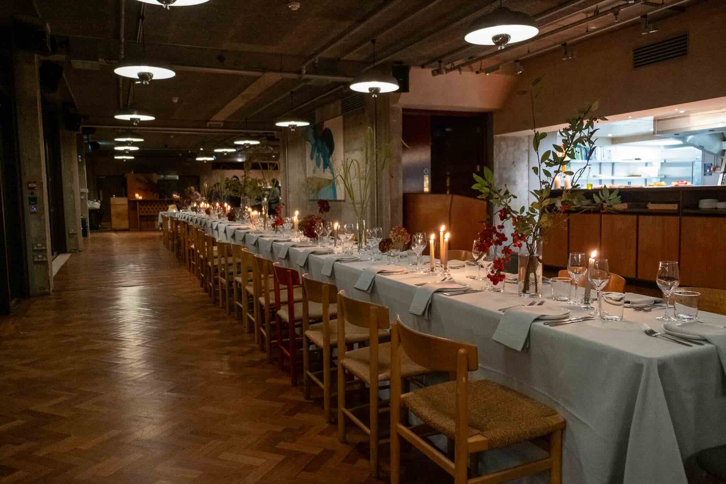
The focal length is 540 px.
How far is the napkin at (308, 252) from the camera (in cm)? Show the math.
Edges: (298, 266), (330, 249)
Actual size ~ 29.6 cm
Size in the image = sqrt((330 - 298)**2 + (266 - 249)**2) = 36 px
Depth = focal length * actual size / size in the image = 540 * 29.6 / 36 = 444.0 cm
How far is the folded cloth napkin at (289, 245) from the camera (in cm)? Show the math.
Edges: (278, 258), (302, 243)
Actual size ~ 26.4 cm
Size in the image = sqrt((302 - 278)**2 + (258 - 243)**2) = 28 px
Depth = focal length * actual size / size in the image = 540 * 26.4 / 28 = 509.1 cm
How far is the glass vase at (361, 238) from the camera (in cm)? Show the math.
Edges: (361, 219), (360, 252)
Actual size ~ 26.8 cm
Size in the image = sqrt((361 - 360)**2 + (252 - 219)**2) = 33 px
Depth = focal length * actual size / size in the image = 540 * 26.8 / 33 = 438.5 cm
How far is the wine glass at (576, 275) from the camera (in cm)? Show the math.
Edges: (577, 252), (577, 305)
Actual size ~ 23.0 cm
Size in the image = 305 - 252 = 53 px
Depth = focal length * actual size / size in the image = 540 * 23.0 / 53 = 234.3 cm
